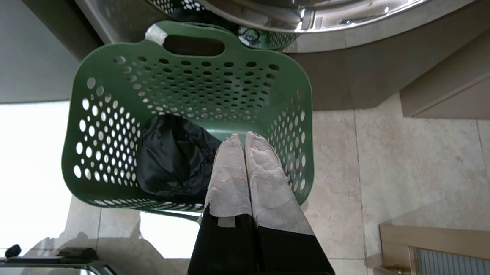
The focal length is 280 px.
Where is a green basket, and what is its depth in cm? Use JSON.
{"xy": [202, 88], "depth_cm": 56.7}
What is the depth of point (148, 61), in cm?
49.0
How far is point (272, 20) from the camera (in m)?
0.389
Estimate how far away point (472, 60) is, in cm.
52.8
